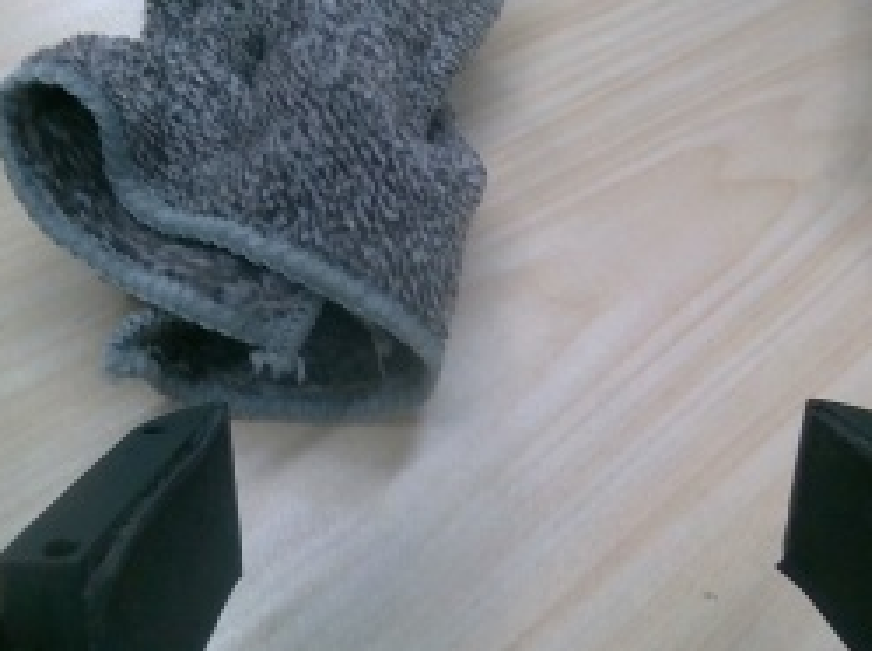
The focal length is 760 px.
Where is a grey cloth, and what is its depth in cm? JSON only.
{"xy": [239, 159], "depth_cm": 14.1}
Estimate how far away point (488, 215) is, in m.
0.197
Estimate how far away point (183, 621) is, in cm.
8.1
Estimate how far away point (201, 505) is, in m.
0.085
